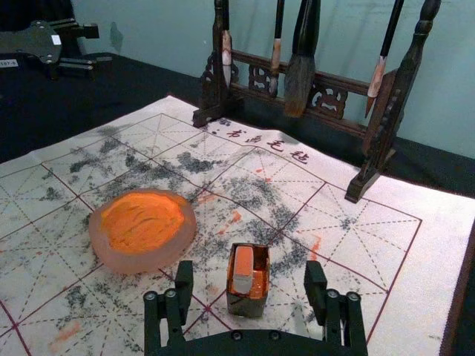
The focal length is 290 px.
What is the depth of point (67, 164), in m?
0.37
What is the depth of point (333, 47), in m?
0.42
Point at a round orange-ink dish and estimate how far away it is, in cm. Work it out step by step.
Pixel: (141, 231)
Endpoints: (94, 251), (192, 210)
Span in pixels = sqrt((192 - 94)**2 + (251 - 210)**2) = 106 px
Real span ~ 9.1 cm
Distance from the camera = focal length * real span / span in pixels = 290 * 9.1 / 106 = 24.9 cm
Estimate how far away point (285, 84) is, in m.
0.33
